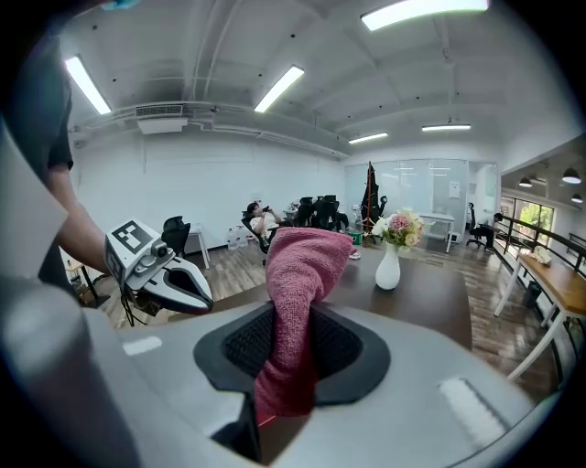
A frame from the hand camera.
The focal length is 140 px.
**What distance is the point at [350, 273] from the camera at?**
66 cm.

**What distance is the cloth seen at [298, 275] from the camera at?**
10 cm.

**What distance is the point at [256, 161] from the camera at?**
329 cm.

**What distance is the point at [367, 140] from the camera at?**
402 cm.

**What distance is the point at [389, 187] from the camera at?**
385 cm.

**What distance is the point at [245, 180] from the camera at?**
322 cm.

